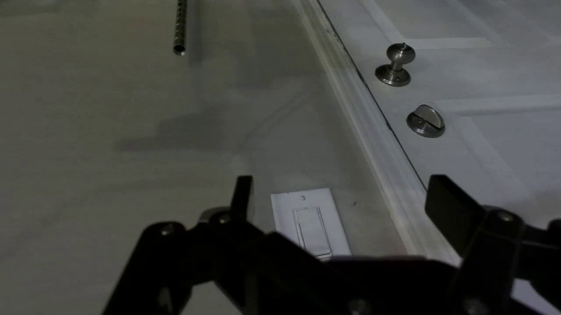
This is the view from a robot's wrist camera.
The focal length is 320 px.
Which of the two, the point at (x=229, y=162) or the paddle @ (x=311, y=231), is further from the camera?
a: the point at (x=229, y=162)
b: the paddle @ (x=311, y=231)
a
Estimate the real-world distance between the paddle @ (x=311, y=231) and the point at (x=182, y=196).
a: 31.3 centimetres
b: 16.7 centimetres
b
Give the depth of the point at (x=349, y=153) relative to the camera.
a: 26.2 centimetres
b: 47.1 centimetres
b
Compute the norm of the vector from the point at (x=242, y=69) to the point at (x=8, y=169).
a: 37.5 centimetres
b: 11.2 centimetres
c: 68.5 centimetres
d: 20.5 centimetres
a
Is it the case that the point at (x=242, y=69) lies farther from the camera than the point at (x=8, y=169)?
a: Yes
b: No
a
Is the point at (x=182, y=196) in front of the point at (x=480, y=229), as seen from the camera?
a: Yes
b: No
b
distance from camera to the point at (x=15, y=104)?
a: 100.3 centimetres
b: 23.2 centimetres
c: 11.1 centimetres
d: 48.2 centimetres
d
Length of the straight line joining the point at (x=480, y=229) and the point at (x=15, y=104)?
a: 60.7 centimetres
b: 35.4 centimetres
a
